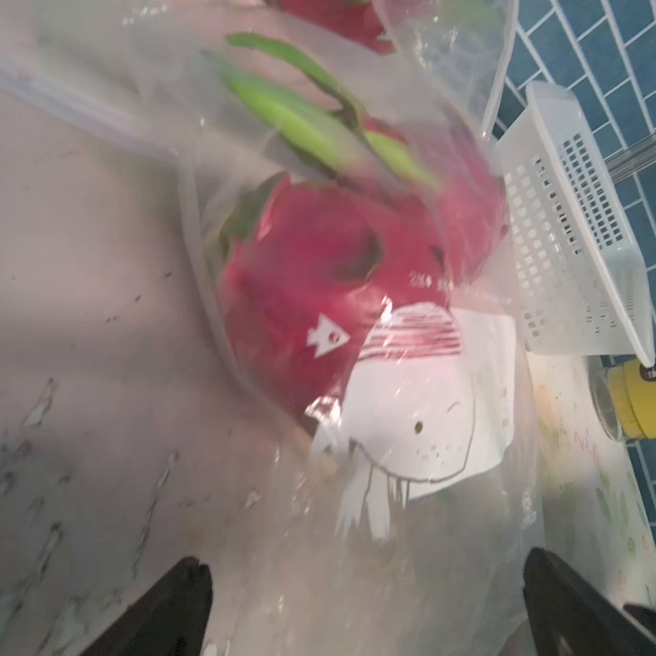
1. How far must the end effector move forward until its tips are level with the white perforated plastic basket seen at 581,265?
265 millimetres
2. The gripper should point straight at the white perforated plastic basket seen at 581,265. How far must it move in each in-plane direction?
right 193 millimetres, then up 3 millimetres
